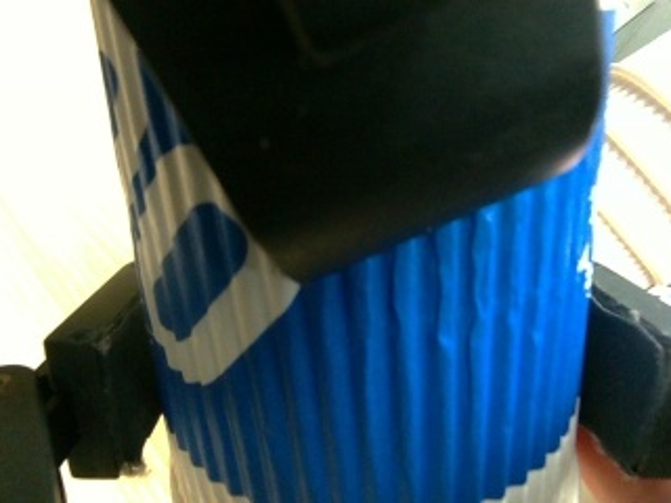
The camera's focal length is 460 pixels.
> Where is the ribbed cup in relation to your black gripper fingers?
The cup is between the black gripper fingers.
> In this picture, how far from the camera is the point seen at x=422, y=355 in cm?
5.3 centimetres
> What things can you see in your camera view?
I can see a ribbed blue and white paper cup, black gripper parts around it, and a pale surface behind.
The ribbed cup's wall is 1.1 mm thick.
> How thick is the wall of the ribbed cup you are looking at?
The ribbed cup's wall is 1.1 mm thick.
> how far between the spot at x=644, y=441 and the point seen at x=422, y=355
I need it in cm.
4.1 centimetres
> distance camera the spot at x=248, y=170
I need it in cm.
4.6 centimetres
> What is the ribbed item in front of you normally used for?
Holding drinks
